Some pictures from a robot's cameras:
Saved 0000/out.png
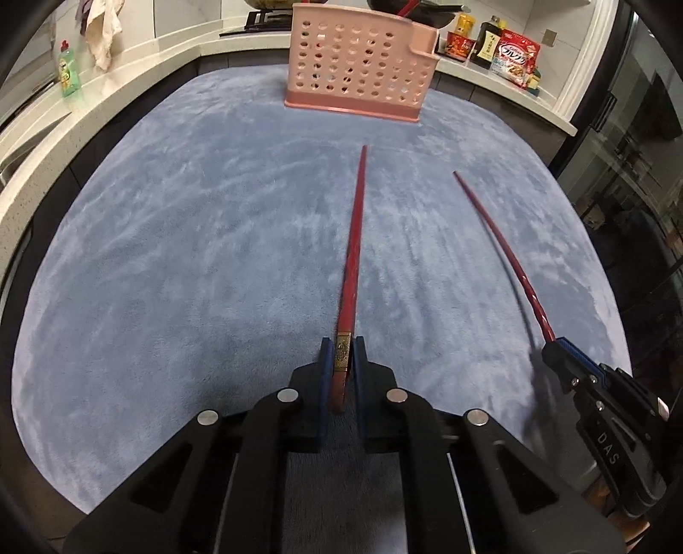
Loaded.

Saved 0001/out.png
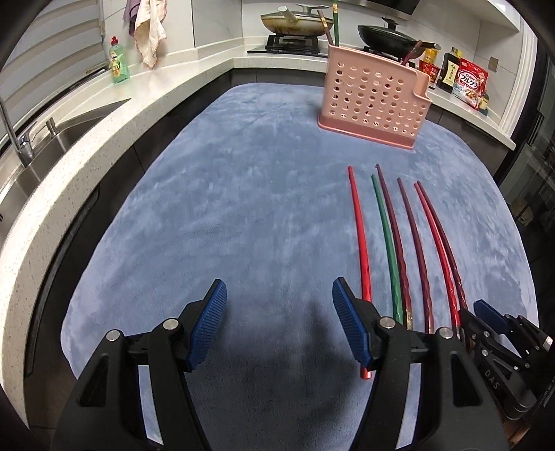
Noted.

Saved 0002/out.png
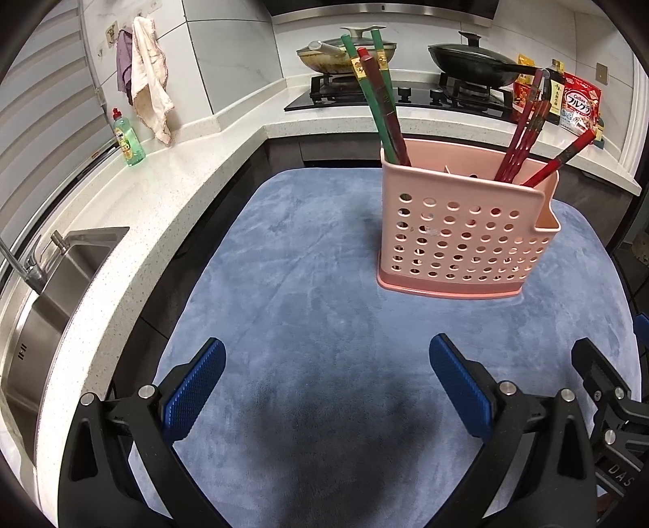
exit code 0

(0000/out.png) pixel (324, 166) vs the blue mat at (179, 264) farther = pixel (324, 166)
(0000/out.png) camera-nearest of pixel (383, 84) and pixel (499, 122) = pixel (383, 84)
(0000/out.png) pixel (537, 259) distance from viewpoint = 21.0 cm
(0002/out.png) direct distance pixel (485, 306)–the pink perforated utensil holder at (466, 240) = 10.0 cm
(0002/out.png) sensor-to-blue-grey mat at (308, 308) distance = 26.3 cm
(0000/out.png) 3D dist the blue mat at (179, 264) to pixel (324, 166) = 14.6 cm
